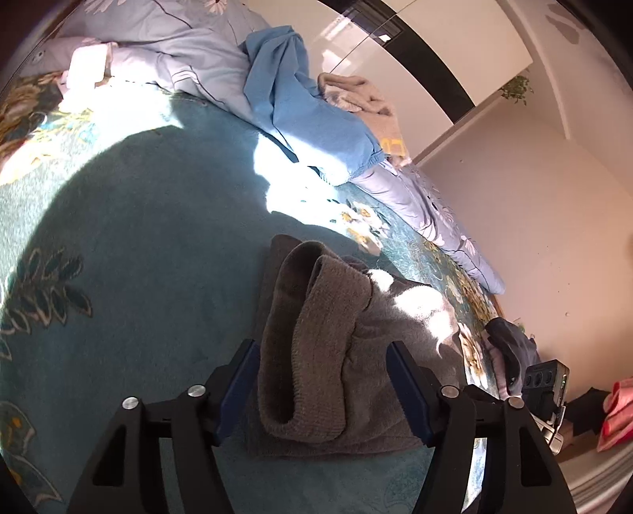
If I'm looking through this camera, how far away is pixel (430,94)? A rough figure will do. Spell it out.
Answer:
One hundred thirty-one centimetres
What's the depth of pixel (385,186) in this frame? A rough figure will do. Spell it out.
Answer:
Fifty-one centimetres
What margin of depth does pixel (165,159) have over pixel (182,373)? A rough figure will do. Spell it out.
Answer:
Eight centimetres
Pixel (167,345) is how far from the camera? A rough figure will do. Spell it out.
Answer:
Twelve centimetres
Tell which is farther away: pixel (513,293) or pixel (171,293).
Answer:
Pixel (513,293)
